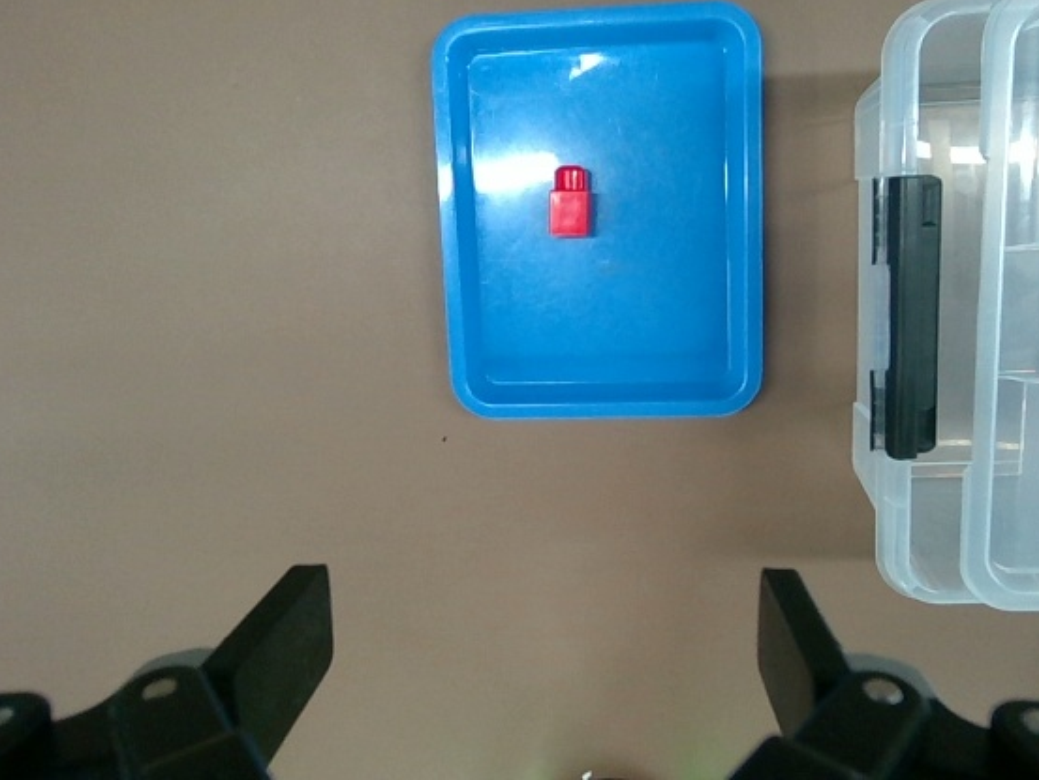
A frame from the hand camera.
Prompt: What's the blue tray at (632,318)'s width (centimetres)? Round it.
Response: 26 centimetres

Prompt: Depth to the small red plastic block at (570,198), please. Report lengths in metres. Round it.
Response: 0.59 metres

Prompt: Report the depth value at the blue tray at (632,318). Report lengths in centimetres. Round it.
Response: 64 centimetres

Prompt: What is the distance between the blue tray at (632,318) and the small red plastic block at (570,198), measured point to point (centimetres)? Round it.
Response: 12 centimetres

